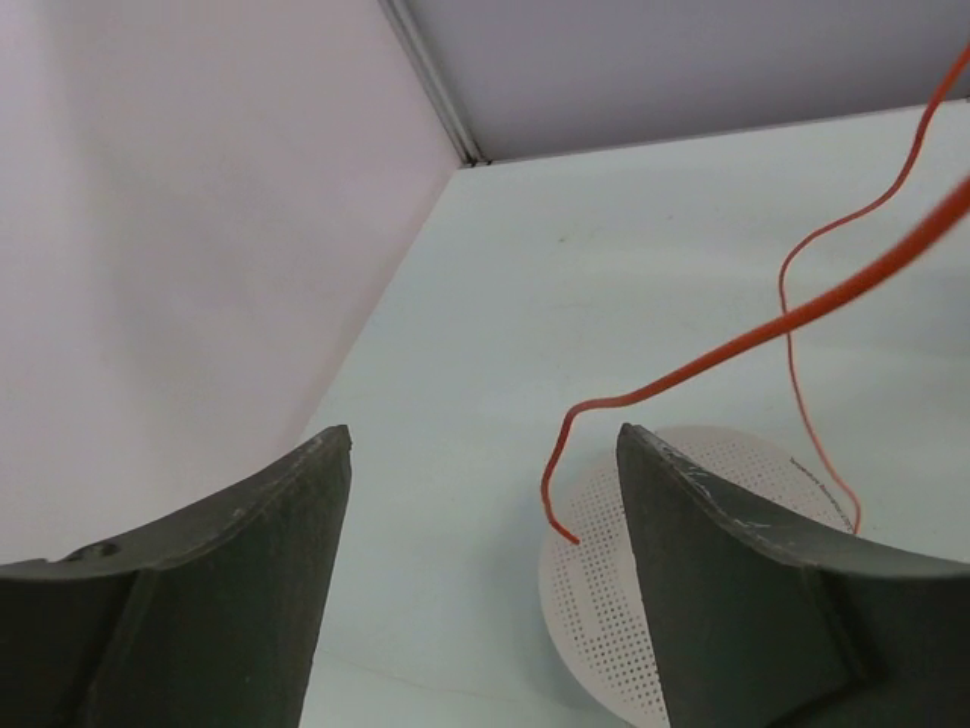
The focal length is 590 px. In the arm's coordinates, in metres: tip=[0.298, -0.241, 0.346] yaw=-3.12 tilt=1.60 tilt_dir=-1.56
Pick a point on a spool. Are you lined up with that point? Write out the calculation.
Spool: at (599, 607)
Where the gripper would land if lowered straight down: (702, 708)
Gap right in the image ≈ -0.044 m
Gap up in the image ≈ 0.050 m
Image right, in the arm's axes = (cos(yaw), sin(yaw)) = (cos(-3.12), sin(-3.12)) = (-1.000, -0.022)
Image up, in the arm's axes = (-sin(yaw), cos(yaw)) = (0.022, -1.000)
Move = gap right · image right + gap up · image up = -0.044 · (-1.000, -0.022) + 0.050 · (0.022, -1.000) = (0.045, -0.049) m
New position = tip + move = (0.298, -0.241) + (0.045, -0.049) = (0.343, -0.290) m
Distance to move = √(0.045² + (-0.049)²) = 0.067 m
Lined up (within 0.02 m)? 0.067 ≥ 0.02, so no
